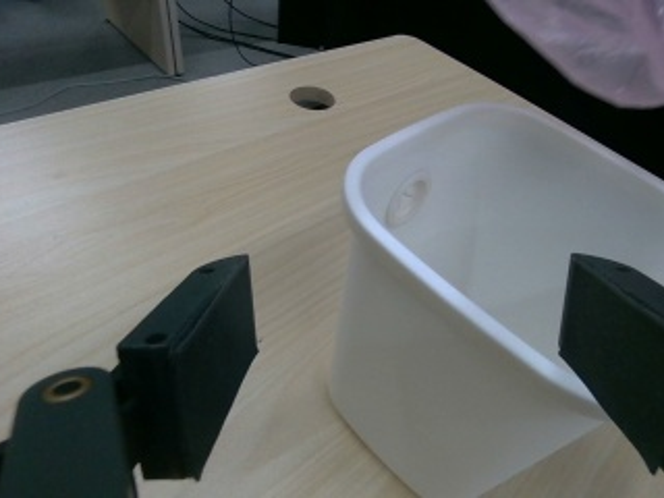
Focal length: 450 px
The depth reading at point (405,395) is 19.1 cm.
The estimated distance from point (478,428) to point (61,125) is 41.2 cm.
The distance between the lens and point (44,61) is 168.9 cm.
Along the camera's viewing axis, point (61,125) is 40.4 cm out.
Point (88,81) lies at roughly 163.6 cm from the camera.
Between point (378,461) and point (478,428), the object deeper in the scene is point (378,461).
